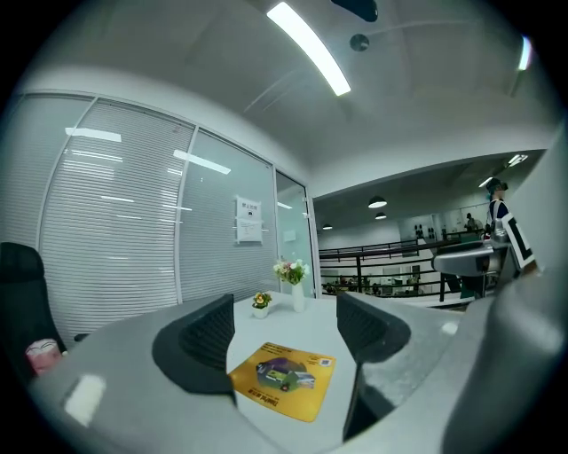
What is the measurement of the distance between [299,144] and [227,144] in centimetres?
179.2

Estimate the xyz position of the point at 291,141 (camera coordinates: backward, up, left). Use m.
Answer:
(-2.308, 1.705, -0.113)

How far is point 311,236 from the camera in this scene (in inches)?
93.78

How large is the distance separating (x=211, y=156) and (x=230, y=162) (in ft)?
0.680

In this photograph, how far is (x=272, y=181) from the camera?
1.737 meters

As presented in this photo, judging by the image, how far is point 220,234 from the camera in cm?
109.4

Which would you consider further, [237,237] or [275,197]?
[275,197]

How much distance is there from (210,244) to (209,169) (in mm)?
679

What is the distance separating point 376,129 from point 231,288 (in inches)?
125.65

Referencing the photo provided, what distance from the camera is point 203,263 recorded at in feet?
3.084

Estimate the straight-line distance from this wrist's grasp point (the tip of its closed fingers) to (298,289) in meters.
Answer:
0.696

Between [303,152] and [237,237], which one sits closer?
[237,237]

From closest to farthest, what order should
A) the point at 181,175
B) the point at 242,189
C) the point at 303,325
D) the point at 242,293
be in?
the point at 303,325
the point at 181,175
the point at 242,293
the point at 242,189

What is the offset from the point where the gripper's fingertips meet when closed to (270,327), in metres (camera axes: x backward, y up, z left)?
(-0.457, -0.428, 0.084)

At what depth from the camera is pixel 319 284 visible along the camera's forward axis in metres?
2.279

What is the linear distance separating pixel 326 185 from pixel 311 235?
986 millimetres

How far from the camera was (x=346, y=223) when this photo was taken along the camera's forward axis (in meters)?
5.104

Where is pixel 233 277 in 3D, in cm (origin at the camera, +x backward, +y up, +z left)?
(-112.3, -43.0, 46.6)

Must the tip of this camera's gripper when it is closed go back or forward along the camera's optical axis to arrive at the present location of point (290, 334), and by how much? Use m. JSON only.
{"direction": "forward", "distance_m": 0.388}

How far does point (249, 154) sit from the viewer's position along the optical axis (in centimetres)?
147.4

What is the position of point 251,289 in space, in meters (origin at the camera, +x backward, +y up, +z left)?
(-1.240, -0.597, 0.338)

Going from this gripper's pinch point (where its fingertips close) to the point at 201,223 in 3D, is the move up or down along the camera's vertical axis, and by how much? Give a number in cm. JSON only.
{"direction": "up", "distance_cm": 10.6}

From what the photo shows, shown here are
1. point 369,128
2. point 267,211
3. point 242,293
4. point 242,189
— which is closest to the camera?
point 242,293

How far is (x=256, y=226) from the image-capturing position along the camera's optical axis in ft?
4.630

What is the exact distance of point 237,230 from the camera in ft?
4.020

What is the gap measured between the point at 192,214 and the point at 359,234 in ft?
18.222

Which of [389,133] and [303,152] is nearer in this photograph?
[389,133]
